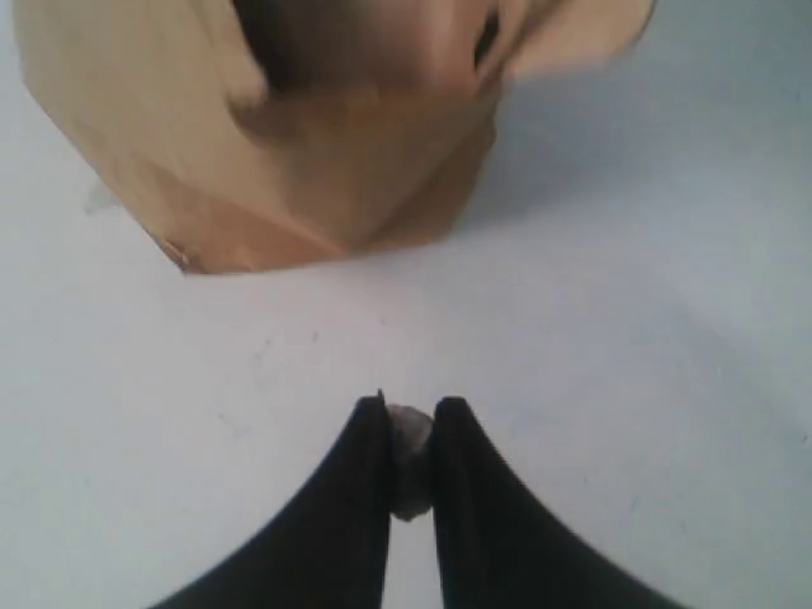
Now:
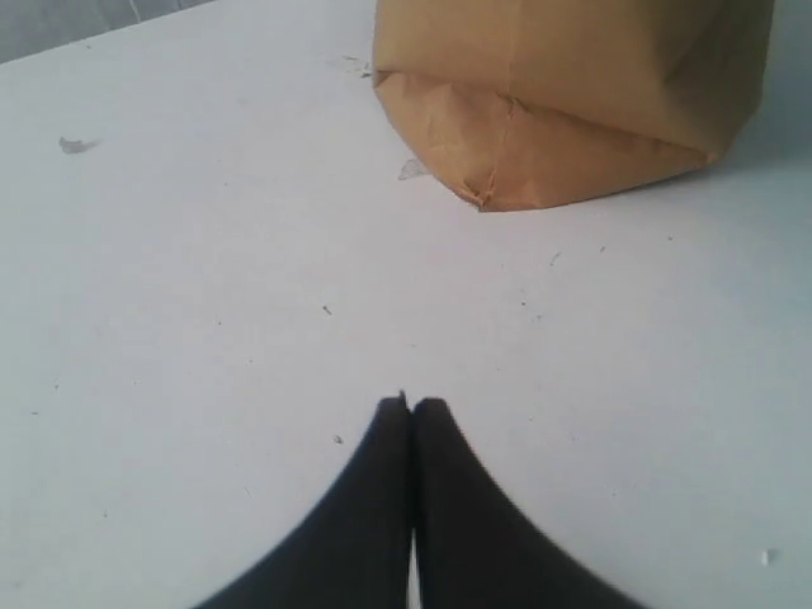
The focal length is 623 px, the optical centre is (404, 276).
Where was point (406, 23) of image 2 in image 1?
[51, 72]
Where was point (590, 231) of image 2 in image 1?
[306, 305]
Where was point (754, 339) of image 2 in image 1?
hidden
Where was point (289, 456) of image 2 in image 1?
out of view
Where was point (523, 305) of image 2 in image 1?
[219, 413]
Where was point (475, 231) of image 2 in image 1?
[175, 301]
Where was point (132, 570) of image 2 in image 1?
out of view
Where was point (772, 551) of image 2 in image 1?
out of view
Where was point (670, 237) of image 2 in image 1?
[384, 316]
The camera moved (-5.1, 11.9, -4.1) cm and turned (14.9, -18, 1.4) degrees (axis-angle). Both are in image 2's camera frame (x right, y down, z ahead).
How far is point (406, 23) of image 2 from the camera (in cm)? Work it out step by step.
Same point in image 1: (51, 72)
Lens distortion: small
Corrected for the turn = (51, 72) rotated by (-14.9, 18, -1.4) degrees = (285, 260)
Disparity in y = 260 - 23 = 237 px
Pixels from centre = 260 - 276 = -16 px
Depth = (focal length * move down - pixels from centre * move ahead) / disparity = (623 * 11.9 - (-16) * (-4.1)) / 237 = (7413.7 - 65.6) / 237 = 7348.1 / 237 = 31.0 cm
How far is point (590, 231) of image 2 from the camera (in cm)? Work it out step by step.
Same point in image 1: (306, 305)
Lens distortion: small
Corrected for the turn = (306, 305) rotated by (-14.9, 18, -1.4) degrees = (507, 475)
Disparity in y = 475 - 231 = 244 px
Pixels from centre = 475 - 276 = 199 px
Depth = (focal length * move down - pixels from centre * move ahead) / disparity = (623 * 11.9 - 199 * (-4.1)) / 244 = (7413.7 - (-815.9)) / 244 = 8229.6 / 244 = 33.7 cm
